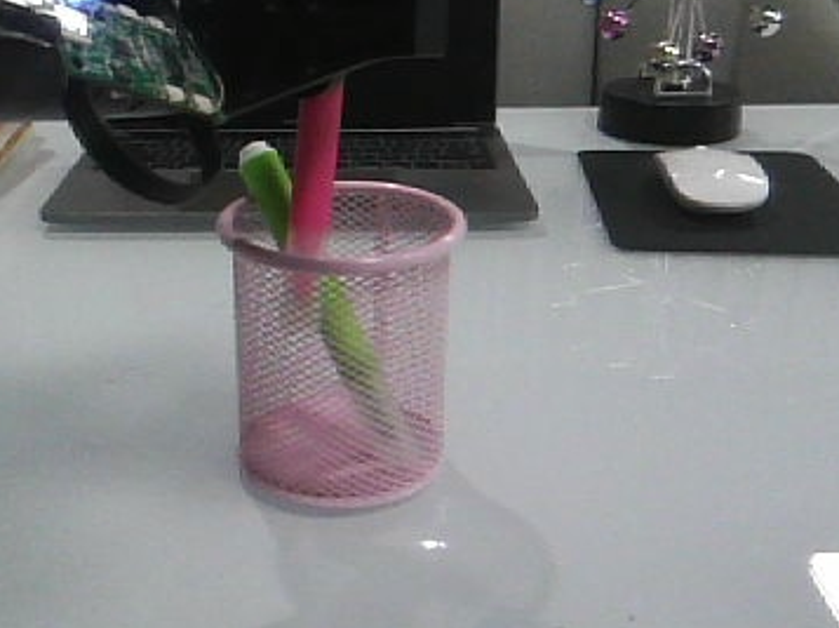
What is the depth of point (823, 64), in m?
1.022
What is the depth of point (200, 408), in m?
0.504
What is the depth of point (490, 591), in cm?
38.3
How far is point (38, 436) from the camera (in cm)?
47.8
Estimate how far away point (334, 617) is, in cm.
37.3
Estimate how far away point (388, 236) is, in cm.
45.8
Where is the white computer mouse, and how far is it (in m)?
(713, 179), 0.705 m
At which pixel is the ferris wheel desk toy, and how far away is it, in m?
(675, 97), 0.878 m
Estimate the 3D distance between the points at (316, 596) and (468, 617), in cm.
5.1
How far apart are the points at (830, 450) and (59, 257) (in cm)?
42.3
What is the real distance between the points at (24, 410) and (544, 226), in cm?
34.8
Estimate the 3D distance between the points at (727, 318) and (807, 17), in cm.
58.3
